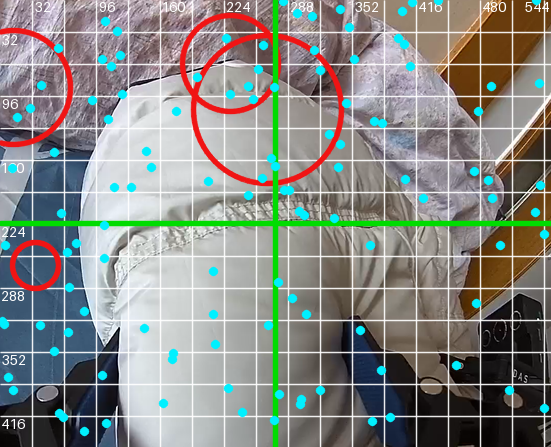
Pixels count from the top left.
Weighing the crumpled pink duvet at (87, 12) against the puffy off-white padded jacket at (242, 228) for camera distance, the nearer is the puffy off-white padded jacket.
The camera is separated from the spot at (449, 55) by 0.451 meters.
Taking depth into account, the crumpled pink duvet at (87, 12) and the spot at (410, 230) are 0.277 meters apart.
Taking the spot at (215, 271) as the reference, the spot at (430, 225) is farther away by 0.111 meters.
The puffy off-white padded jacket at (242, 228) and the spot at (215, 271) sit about 0.019 meters from each other.
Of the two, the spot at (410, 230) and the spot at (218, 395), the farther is the spot at (410, 230).
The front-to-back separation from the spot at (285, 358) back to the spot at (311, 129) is 0.065 meters.
